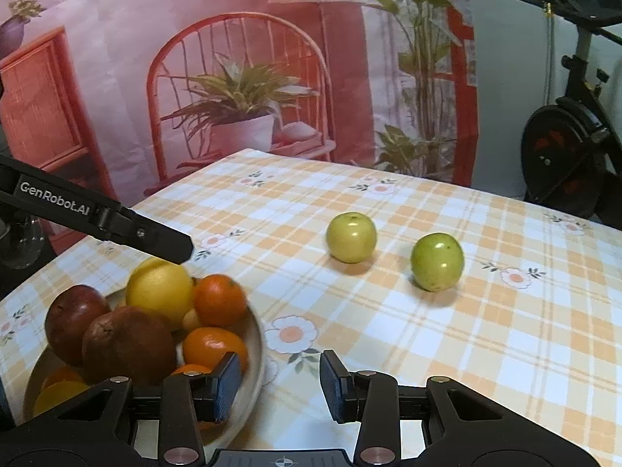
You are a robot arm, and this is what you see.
Measuring horizontal pixel position from the image's left edge, is the lemon located at 60,392 nearer to that edge than the orange located at 219,297?
yes

If someone at the camera is told to take the leftmost of the two, which do they pick, the orange located at 219,297 or the lemon located at 60,392?
the lemon

